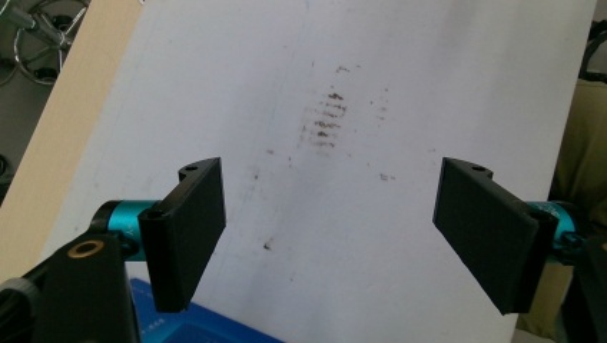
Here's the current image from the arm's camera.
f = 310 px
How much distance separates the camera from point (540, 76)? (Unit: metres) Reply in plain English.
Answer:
Looking through the camera, point (540, 76) is about 0.322 metres away.
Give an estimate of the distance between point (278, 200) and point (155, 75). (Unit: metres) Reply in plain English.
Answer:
The vector from point (278, 200) to point (155, 75) has a length of 0.211 metres.
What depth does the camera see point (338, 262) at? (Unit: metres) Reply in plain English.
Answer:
The distance between the lens and point (338, 262) is 0.319 metres.
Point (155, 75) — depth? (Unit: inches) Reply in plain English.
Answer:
From the viewpoint of this photo, point (155, 75) is 14.4 inches away.
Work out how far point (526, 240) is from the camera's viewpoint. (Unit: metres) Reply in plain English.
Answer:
The camera sees point (526, 240) at a depth of 0.070 metres.
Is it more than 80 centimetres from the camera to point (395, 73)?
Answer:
no
